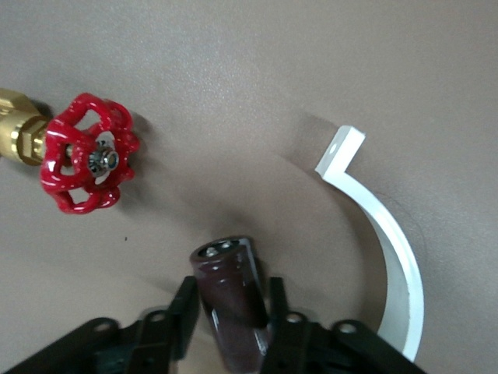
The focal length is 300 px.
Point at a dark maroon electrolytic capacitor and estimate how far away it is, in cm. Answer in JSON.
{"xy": [227, 289], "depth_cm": 13.5}
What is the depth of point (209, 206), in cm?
16.0
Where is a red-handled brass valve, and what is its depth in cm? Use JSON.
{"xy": [89, 152], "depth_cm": 11.4}
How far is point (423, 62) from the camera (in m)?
0.146
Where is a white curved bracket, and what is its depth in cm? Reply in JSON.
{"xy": [388, 241], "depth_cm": 14.1}
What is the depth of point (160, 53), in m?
0.147
